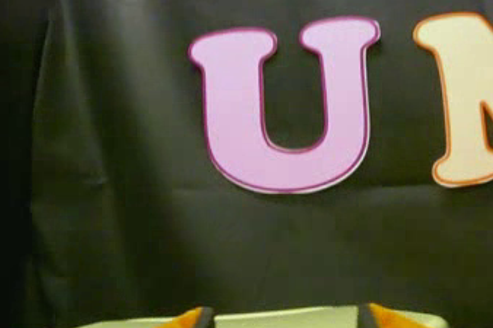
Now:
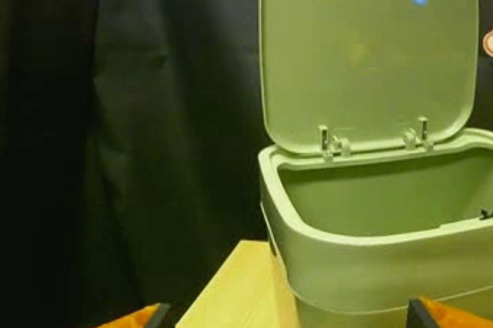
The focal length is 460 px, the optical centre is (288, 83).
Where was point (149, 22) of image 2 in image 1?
[80, 148]
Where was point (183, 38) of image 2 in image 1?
[112, 167]
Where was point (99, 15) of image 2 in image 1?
[32, 138]
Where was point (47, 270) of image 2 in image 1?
out of view
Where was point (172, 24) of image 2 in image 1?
[102, 151]
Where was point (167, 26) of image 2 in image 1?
[96, 153]
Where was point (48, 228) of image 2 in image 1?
out of view
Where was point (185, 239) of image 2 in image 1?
out of view
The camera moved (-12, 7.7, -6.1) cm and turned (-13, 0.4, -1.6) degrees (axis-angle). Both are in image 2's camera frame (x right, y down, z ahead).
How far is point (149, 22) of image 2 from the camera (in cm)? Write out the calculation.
In image 1: (80, 148)
Lens distortion: too large to triangulate
Estimated depth ≈ 83.0 cm
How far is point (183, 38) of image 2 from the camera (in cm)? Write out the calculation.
In image 1: (112, 167)
Lens distortion: too large to triangulate
Estimated depth ≈ 81.7 cm
